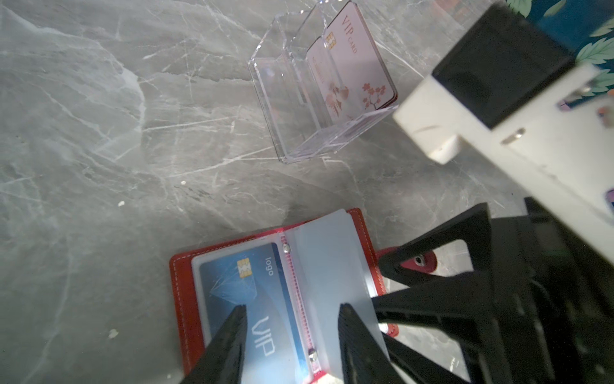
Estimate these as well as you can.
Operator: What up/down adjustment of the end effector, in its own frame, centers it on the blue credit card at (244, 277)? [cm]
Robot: It's 2.8 centimeters down in the gripper's frame.
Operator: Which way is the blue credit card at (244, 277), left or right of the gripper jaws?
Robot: I'd say left.
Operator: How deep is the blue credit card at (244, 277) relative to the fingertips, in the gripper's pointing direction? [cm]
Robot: About 4.8 centimeters, forward only.
